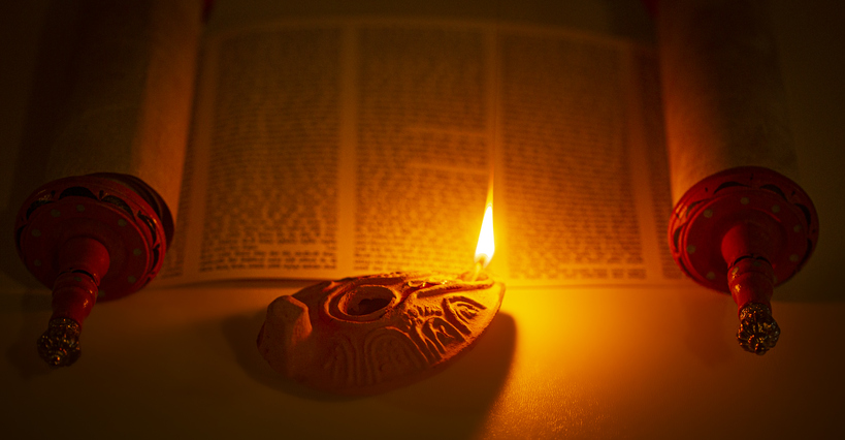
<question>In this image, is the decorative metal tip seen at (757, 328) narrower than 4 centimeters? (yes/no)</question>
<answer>yes</answer>
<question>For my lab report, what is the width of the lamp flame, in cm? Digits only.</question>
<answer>0.7</answer>
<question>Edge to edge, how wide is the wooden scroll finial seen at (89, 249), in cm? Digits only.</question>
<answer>6.1</answer>
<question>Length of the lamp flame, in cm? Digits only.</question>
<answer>2.9</answer>
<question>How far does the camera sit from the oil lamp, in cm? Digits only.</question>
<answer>33.4</answer>
